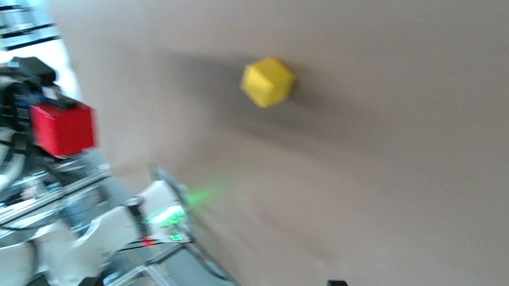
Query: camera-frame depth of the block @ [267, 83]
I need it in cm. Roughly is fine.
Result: Looks like 54 cm.
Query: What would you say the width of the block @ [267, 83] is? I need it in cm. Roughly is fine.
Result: Just about 8 cm.
